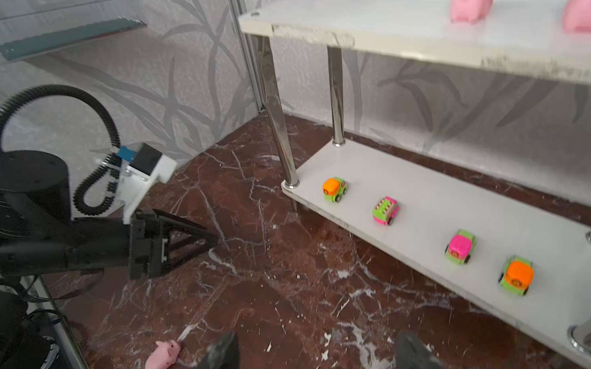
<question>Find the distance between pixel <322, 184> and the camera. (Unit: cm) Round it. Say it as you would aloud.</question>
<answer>Fifty-four centimetres.</answer>
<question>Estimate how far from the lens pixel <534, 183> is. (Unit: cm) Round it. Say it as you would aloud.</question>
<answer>Fifty-five centimetres.</answer>
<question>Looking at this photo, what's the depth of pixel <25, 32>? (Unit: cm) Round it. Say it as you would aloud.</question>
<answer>Fifty-four centimetres.</answer>
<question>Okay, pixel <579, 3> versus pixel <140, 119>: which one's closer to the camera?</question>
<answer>Pixel <579, 3>.</answer>
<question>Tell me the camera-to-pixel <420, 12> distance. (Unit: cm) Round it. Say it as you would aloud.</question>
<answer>Twenty-seven centimetres.</answer>
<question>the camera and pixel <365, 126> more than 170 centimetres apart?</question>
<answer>No.</answer>
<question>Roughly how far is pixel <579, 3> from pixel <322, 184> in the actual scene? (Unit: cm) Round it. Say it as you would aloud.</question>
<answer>Forty centimetres.</answer>
